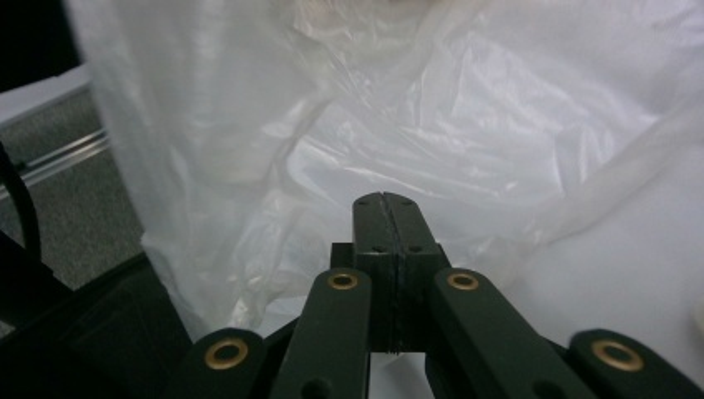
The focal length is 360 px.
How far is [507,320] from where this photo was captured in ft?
0.194

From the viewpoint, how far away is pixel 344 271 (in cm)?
7.4

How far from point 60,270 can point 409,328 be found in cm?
106.1

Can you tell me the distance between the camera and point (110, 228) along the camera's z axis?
35.19 inches

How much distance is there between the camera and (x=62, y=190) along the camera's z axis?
970 millimetres

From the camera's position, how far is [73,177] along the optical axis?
98.9cm

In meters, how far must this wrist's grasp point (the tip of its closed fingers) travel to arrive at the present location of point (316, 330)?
0.058

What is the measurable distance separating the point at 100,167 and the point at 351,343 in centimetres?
117.7

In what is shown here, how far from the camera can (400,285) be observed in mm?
78

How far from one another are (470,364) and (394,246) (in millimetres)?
31

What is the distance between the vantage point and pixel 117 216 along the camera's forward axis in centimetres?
90.7

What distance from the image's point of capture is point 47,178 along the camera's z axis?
997 mm

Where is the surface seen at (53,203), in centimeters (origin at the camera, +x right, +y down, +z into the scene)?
(-79.1, 1.2, 95.3)

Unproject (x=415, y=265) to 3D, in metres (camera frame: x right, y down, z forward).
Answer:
(0.014, 0.014, 0.077)

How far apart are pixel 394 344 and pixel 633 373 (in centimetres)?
4.2

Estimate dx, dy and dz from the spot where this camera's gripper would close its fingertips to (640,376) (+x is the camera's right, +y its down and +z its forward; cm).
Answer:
(3.1, 1.8, -6.3)

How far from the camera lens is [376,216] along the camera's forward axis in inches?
3.73

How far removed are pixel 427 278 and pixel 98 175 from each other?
115.1cm

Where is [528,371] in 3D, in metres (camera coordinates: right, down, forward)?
(0.024, 0.024, 0.049)

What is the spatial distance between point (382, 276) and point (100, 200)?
108.7cm
